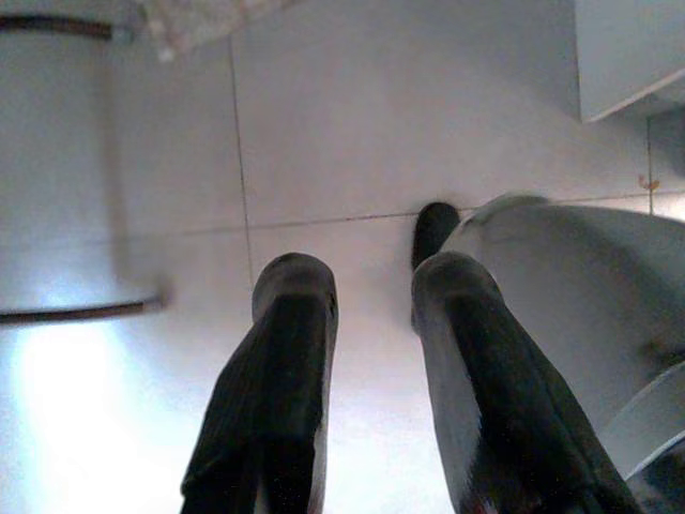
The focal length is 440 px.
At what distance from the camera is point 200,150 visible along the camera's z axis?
2.070 ft

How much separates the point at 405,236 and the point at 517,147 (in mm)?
198

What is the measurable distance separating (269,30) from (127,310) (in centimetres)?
44.0

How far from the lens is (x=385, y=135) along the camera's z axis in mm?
614

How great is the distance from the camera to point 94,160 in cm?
63.5

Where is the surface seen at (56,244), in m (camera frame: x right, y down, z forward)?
(-0.433, -0.015, 0.648)

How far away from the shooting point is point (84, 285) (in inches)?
25.68

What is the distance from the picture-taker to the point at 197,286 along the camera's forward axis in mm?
646

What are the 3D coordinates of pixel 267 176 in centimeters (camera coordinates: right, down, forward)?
(-11.4, -11.3, 62.9)

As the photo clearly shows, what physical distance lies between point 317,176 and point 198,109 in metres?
0.197

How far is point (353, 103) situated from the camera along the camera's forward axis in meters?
0.614

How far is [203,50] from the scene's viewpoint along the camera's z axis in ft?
2.040

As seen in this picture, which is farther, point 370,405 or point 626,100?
point 370,405

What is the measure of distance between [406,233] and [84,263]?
481mm

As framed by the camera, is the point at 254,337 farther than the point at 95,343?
No

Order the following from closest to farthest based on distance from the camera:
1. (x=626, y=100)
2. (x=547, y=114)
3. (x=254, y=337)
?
1. (x=254, y=337)
2. (x=626, y=100)
3. (x=547, y=114)

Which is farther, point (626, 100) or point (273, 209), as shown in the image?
point (273, 209)

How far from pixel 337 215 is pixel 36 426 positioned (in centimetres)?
57.9

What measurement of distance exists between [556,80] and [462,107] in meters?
0.131

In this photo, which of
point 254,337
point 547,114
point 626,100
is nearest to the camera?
point 254,337

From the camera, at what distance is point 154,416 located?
2.191 ft

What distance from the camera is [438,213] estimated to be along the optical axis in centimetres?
60.2

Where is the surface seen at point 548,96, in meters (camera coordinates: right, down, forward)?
(0.279, -0.217, 0.598)
